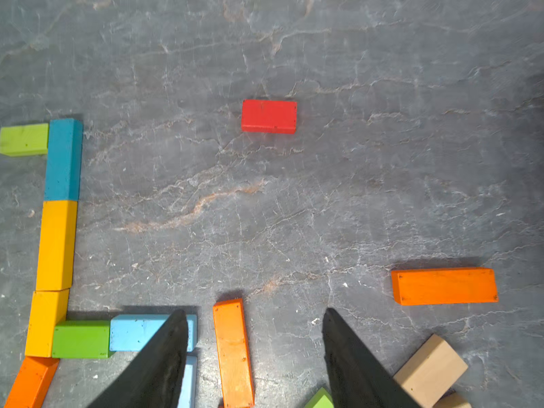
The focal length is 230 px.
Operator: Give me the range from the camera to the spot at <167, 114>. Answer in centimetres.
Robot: Maybe 26.5 cm.
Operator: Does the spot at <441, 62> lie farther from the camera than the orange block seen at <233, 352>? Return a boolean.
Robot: True
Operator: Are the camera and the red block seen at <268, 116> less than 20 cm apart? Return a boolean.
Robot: False
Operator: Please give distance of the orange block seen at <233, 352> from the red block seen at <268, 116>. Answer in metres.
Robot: Approximately 0.231 m.
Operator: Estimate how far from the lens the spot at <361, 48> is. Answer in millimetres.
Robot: Around 277 mm.
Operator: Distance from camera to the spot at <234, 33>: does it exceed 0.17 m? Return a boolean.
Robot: True
